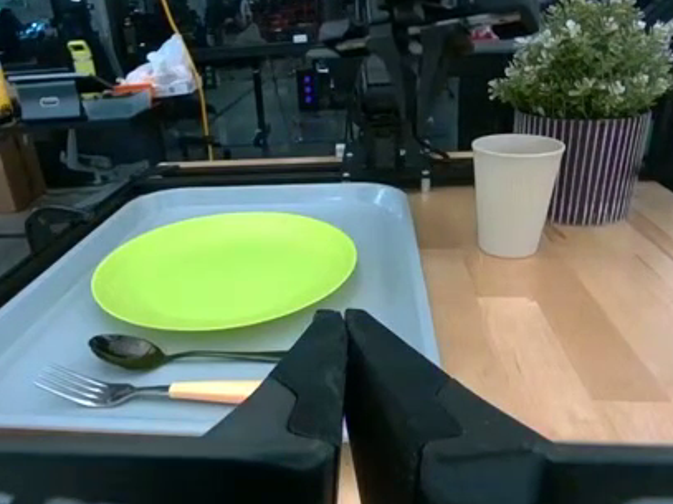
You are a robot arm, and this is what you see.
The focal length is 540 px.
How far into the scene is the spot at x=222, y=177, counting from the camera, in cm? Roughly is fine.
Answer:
81 cm
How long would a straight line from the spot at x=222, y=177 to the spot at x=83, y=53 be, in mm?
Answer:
1992 mm
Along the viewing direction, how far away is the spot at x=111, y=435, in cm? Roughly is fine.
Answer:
31 cm
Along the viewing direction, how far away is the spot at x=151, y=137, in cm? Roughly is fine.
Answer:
218 cm
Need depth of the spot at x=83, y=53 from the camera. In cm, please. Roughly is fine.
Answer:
235 cm
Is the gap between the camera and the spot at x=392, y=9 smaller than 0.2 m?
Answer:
no
